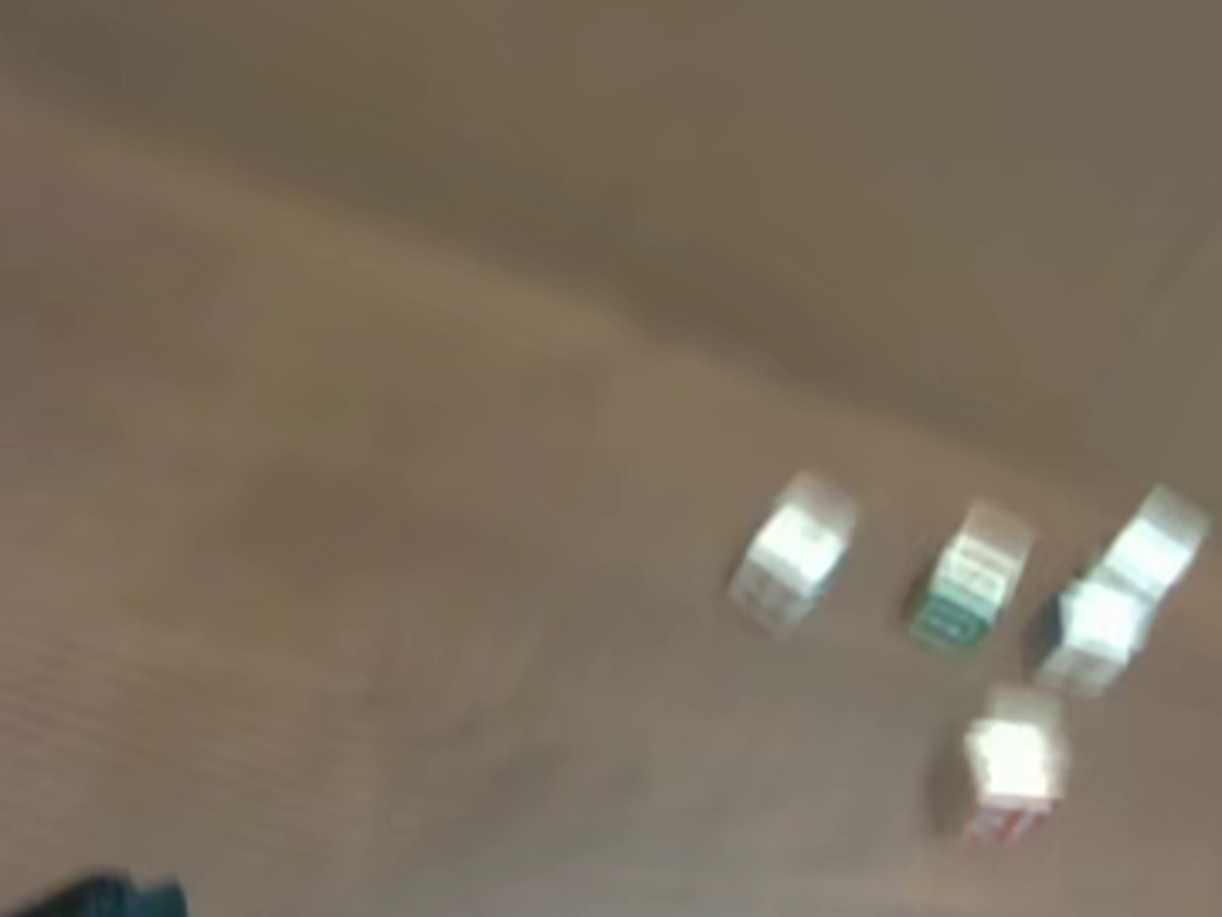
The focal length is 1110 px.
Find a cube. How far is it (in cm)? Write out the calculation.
Location: (802, 538)
Opposite edges: (755, 534), (834, 574)
Size in the image = sqrt((834 - 755)**2 + (574 - 534)**2) = 89 px
True size ~ 3.5 cm
Distance from the camera = focal length * true size / size in the image = 1110 * 3.5 / 89 = 43.7 cm
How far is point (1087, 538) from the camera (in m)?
0.551
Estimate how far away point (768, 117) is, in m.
0.501
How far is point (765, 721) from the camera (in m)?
0.418
